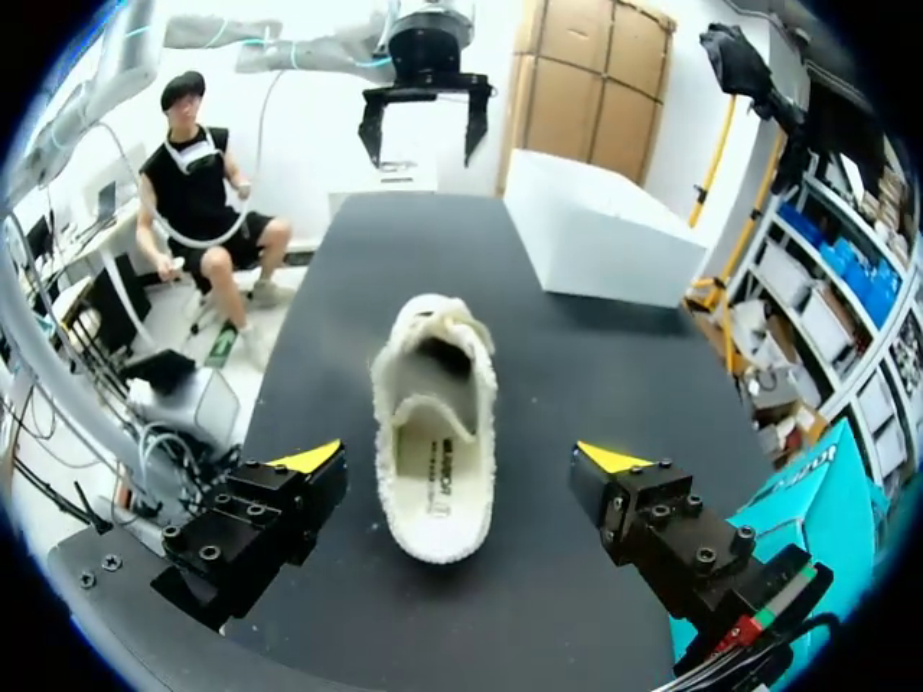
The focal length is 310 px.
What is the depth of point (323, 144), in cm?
121.5
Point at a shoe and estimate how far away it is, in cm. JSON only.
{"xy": [434, 433], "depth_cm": 24.7}
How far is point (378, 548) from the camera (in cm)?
19.0
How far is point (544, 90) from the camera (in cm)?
99.2
